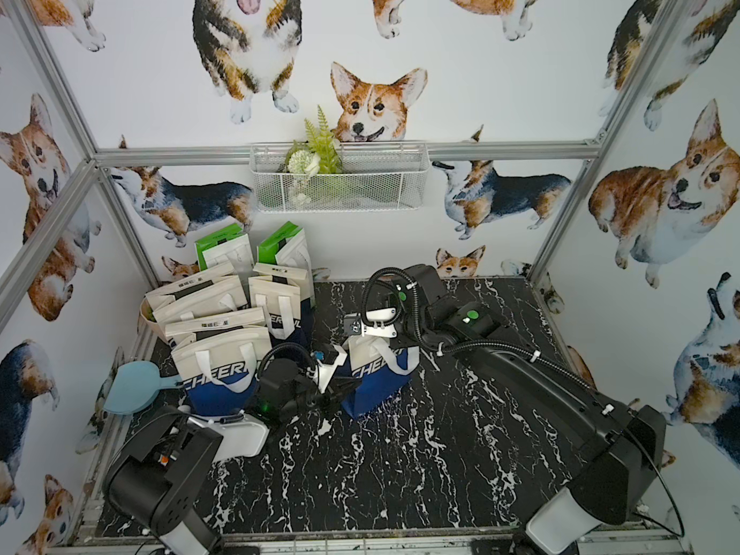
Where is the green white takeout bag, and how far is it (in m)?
(230, 247), 0.965 m
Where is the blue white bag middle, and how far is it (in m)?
(218, 360), 0.824 m
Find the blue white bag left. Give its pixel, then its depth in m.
(221, 291), 0.881 m
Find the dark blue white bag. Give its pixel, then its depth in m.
(274, 291), 0.867 m
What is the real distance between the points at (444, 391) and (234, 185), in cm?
74.4
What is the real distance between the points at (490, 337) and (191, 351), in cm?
54.4
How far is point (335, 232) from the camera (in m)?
1.149
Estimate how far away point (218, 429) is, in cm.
53.5
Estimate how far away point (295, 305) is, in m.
0.870
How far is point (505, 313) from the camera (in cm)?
116.0
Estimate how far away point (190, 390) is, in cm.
83.2
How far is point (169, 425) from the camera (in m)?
0.501
